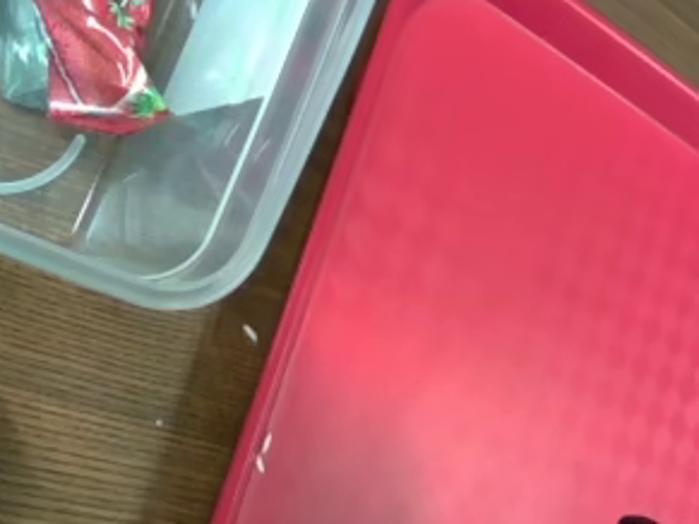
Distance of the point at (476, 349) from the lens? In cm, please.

About 30.9 centimetres.

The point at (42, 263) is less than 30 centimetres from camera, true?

Yes.

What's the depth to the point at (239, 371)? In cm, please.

About 25.5 centimetres.

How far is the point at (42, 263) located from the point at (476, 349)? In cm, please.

About 20.8 centimetres.

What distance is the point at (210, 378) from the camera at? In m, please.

About 0.249 metres.

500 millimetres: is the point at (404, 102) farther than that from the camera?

No.

